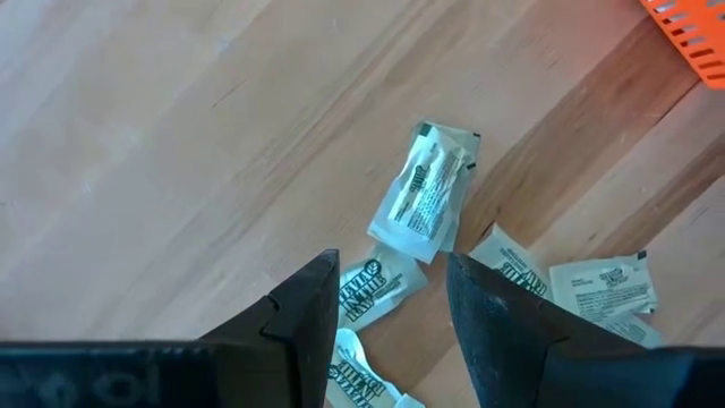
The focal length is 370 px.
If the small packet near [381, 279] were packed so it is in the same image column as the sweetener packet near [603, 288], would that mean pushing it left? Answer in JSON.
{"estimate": "no"}

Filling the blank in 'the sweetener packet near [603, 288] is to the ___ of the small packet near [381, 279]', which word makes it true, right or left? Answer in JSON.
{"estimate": "right"}

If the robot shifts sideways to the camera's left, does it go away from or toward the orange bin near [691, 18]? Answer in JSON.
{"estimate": "away from"}

